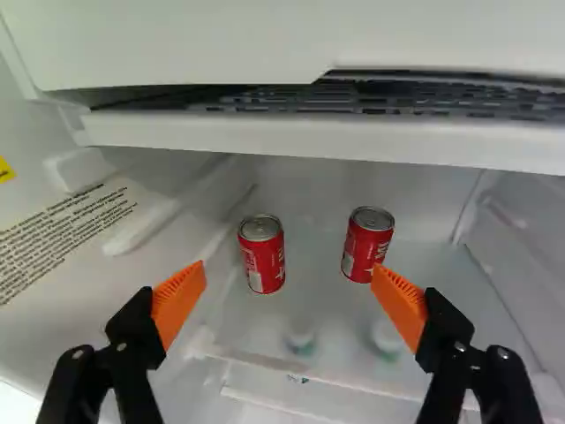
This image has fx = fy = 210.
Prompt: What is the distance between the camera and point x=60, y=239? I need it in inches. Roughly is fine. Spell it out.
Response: Four inches

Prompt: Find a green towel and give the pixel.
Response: Can't see any green towel

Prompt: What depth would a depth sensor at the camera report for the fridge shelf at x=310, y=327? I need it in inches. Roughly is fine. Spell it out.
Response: Twelve inches

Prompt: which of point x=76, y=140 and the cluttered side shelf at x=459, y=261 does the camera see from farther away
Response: Cluttered side shelf not found

